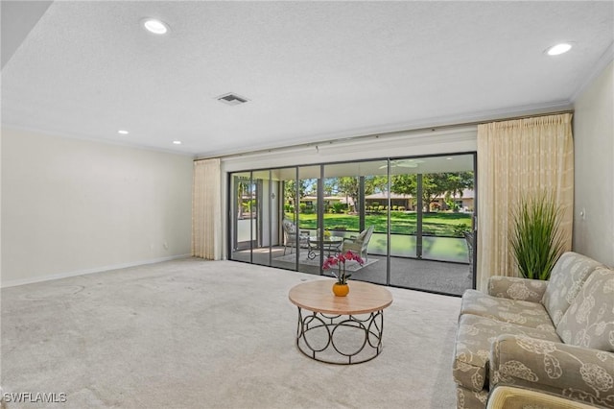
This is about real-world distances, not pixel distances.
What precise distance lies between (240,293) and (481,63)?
3.93 meters

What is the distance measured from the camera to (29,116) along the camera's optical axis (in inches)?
165

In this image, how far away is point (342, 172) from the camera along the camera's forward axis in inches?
226

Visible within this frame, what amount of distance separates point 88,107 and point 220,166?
3.28 metres

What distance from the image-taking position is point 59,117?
4.24m

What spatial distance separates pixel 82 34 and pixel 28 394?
2.51 metres

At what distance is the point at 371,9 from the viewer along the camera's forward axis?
6.10ft

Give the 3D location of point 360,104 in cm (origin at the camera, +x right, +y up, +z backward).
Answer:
(64, 121, -364)

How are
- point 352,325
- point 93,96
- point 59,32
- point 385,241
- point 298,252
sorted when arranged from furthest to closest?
point 385,241, point 298,252, point 93,96, point 352,325, point 59,32

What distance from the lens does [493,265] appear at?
3.78 metres

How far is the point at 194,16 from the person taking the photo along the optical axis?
1.93m

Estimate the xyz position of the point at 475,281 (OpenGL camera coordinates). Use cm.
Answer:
(233, -107, -419)

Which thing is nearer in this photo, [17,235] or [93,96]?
[93,96]

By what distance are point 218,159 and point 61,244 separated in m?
3.22

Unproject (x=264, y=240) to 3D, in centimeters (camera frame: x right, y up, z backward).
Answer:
(-96, -81, -677)

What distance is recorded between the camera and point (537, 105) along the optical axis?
3.61 metres

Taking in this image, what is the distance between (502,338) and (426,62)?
215 centimetres

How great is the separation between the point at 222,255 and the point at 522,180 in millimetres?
5862

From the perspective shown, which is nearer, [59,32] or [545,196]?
[59,32]

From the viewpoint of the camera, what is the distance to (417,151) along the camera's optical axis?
15.0ft

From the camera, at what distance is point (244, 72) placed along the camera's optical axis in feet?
9.02

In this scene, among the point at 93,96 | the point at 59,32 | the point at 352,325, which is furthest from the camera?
the point at 93,96

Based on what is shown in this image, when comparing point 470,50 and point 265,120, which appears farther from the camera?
point 265,120
